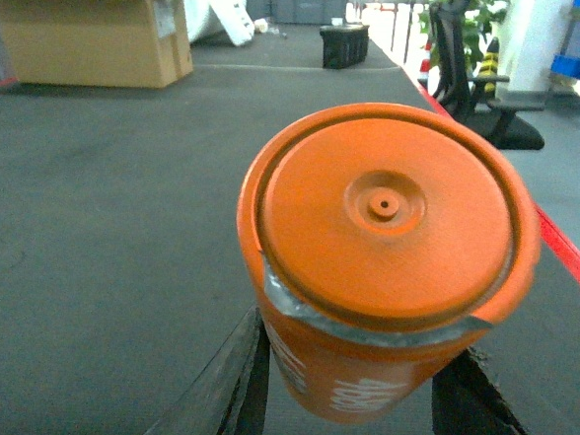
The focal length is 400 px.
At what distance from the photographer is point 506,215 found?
0.062 meters

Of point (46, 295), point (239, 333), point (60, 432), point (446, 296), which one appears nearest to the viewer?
point (446, 296)

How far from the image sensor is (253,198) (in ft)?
0.217

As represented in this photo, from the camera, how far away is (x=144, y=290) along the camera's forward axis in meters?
0.428

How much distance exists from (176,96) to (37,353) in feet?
2.907

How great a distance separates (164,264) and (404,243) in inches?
17.27

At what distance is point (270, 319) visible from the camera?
0.068m

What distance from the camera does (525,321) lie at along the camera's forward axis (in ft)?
1.292

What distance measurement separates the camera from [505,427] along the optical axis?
6.5 cm

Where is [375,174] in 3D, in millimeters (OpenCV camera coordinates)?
(14, -7, 65)

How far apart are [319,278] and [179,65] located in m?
1.353

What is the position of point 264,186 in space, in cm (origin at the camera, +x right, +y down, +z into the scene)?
(-0.4, -0.5, 6.6)

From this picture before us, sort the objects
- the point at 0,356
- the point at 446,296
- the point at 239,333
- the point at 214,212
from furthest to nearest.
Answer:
1. the point at 214,212
2. the point at 0,356
3. the point at 239,333
4. the point at 446,296

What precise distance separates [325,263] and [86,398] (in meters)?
0.345

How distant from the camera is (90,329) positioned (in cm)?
38.3

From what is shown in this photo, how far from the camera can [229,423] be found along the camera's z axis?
62mm

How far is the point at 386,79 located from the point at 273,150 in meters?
1.350

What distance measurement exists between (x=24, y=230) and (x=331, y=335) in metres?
0.588

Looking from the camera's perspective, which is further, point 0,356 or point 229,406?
point 0,356

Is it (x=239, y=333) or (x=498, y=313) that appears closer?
(x=498, y=313)

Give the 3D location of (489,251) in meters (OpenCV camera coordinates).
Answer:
(0.031, 0.005, 0.060)

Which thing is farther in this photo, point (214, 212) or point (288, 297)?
point (214, 212)

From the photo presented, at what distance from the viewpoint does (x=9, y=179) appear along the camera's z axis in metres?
0.667
